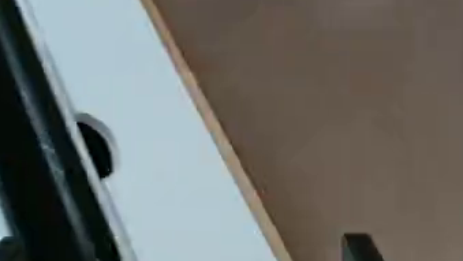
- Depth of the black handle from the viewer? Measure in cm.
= 21.7
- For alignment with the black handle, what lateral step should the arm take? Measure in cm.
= left by 7.1
